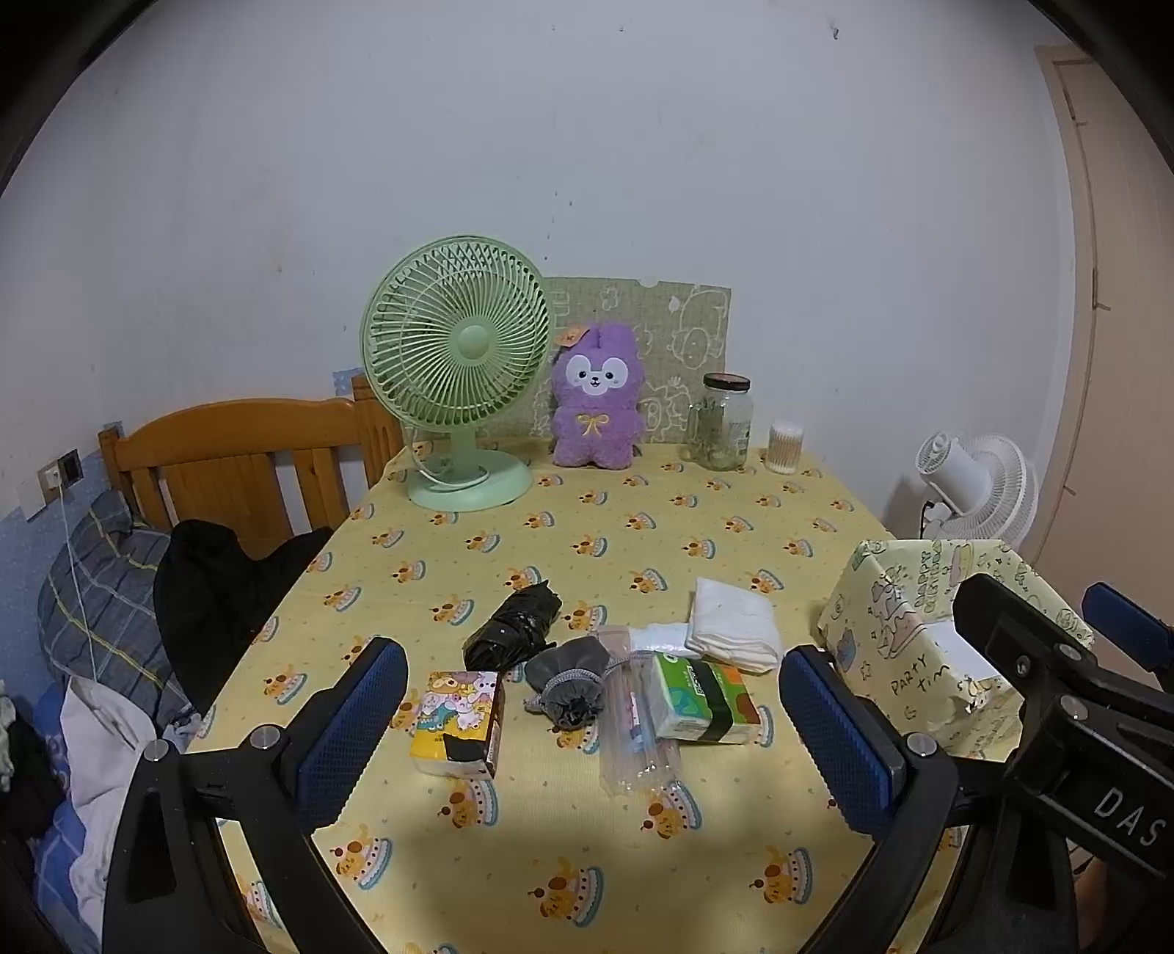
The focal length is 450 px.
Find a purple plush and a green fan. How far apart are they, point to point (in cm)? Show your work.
Purple plush: at (596, 379), depth ~ 63.3 cm
Green fan: at (458, 323), depth ~ 40.3 cm
Gap in the image plane ~ 13.8 cm
Depth gap = 63.3 - 40.3 = 23.0 cm
Straight-line distance = sqrt(gap in the image plane**2 + depth gap**2) = sqrt(13.8**2 + 23.0**2) = 26.8 cm
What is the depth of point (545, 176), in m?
0.556
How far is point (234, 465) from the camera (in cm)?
71.0
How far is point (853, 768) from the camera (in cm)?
6.6
